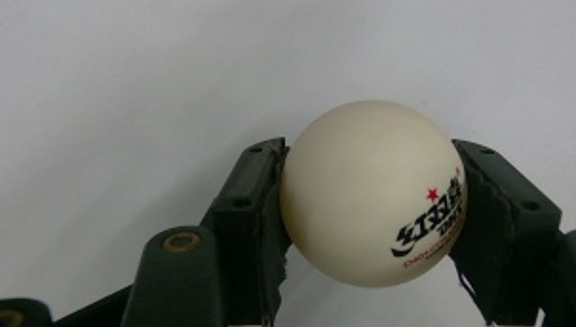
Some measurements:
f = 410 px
Operator: What depth does the camera see the spot at pixel [67, 109] at?
Robot: The spot at pixel [67, 109] sits about 16.4 cm away.
Operator: The spot at pixel [432, 116] to the spot at pixel [67, 109], how far?
Robot: ~13.9 cm
Operator: Find the distance between the spot at pixel [432, 116] and the camera.
Robot: 15.5 cm from the camera.
Operator: How far apart are the spot at pixel [346, 191] and the spot at pixel [130, 160] in real space, point to point?
Robot: 11.1 cm or so.
Operator: What's the distance from my viewpoint to the spot at pixel [42, 259]?
Robot: Roughly 15.5 cm.
Operator: Roughly how far is the spot at pixel [42, 259] from the spot at pixel [407, 291] in the actual scene?
Robot: roughly 13.1 cm
